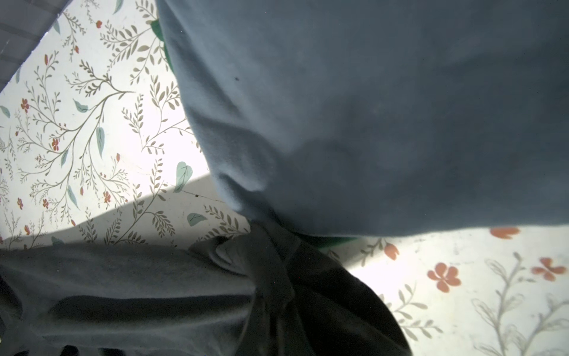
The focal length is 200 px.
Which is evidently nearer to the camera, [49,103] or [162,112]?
[162,112]

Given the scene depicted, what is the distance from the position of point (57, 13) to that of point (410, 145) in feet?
1.181

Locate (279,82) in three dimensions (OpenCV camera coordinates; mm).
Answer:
(3, -44, 102)

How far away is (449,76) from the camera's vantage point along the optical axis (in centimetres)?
8.1

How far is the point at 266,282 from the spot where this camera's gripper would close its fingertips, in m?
0.012

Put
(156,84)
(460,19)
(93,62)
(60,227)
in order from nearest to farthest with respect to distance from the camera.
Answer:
1. (460,19)
2. (156,84)
3. (93,62)
4. (60,227)

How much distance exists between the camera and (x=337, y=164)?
4.03 inches

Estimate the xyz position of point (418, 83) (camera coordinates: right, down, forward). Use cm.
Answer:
(6.1, -3.6, 8.4)

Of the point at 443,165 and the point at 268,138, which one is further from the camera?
the point at 268,138

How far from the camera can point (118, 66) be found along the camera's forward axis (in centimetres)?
19.8

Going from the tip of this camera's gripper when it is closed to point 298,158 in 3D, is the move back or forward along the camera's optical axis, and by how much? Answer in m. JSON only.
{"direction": "forward", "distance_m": 0.018}

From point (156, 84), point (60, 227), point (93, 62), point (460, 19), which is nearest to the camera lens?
point (460, 19)

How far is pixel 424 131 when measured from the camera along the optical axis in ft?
0.276

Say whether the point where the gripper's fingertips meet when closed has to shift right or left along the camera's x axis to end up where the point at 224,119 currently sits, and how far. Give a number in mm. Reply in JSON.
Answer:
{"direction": "left", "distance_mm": 29}

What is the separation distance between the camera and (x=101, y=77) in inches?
8.20

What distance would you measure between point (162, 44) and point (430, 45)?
0.644 ft

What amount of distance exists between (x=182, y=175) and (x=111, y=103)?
4.38 inches

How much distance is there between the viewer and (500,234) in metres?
0.111

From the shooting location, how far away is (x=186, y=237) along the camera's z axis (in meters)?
0.194

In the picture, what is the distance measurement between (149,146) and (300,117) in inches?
6.47

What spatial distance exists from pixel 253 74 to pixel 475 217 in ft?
0.373

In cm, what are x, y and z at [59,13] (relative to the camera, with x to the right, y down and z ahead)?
(-23.6, -16.4, 21.9)

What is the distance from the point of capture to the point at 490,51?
0.075 metres

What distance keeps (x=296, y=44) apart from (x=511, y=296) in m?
0.174

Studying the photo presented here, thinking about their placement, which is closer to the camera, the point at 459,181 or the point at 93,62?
the point at 459,181

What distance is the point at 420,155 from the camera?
85mm

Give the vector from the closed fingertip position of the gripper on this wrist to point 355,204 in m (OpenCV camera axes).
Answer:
(0.041, -0.036, 0.005)
